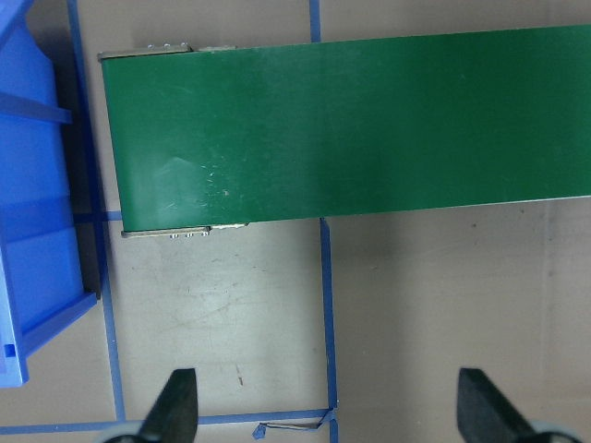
Query: how far away is the spot at x=275, y=118 from the camera in this shot
Result: Roughly 375 mm.
Query: I want to know how far the spot at x=323, y=371 is from the spot at x=48, y=309.
Result: About 286 mm.
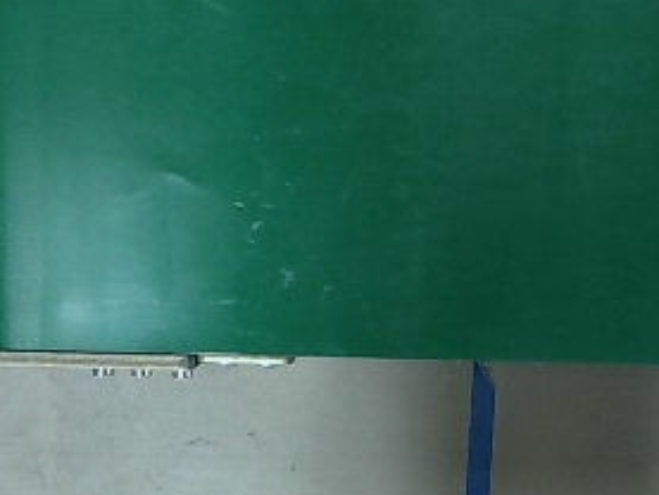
Query: how far away is the spot at x=598, y=236 from the camera in this shot
Result: Roughly 381 mm.
Query: I want to know how far the spot at x=224, y=484 is from the spot at x=598, y=236.
Result: About 189 mm.
